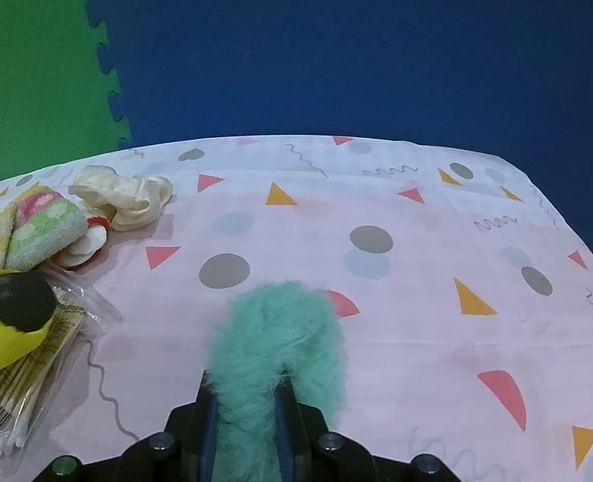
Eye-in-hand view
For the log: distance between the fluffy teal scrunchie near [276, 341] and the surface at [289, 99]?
33.4 cm

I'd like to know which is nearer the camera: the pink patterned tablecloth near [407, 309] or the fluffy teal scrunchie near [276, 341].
the fluffy teal scrunchie

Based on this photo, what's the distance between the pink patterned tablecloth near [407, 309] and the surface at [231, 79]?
32.8 cm

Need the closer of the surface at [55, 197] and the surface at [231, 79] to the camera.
the surface at [55, 197]

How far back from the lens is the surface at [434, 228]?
24.1 cm

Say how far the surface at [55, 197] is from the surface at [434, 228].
28.2 cm

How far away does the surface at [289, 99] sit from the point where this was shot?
37.0 cm

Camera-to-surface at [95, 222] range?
19.9 cm

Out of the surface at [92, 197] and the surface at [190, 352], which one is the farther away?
the surface at [92, 197]

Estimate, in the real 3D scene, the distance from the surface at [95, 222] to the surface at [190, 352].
12.8 cm

